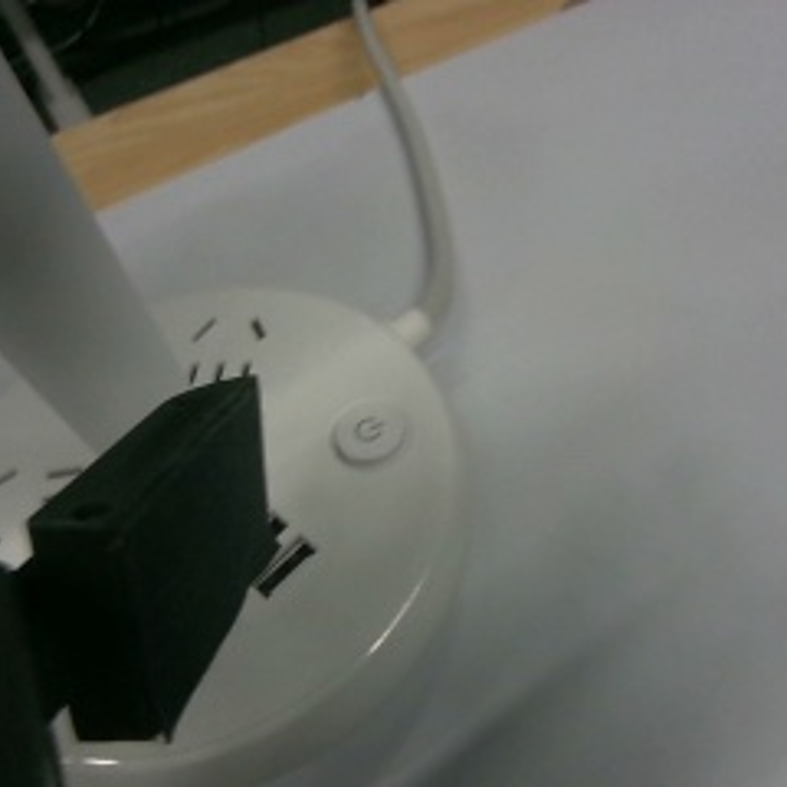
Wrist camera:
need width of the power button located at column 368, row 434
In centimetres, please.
1.5 centimetres.

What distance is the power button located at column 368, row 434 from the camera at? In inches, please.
6.1 inches.

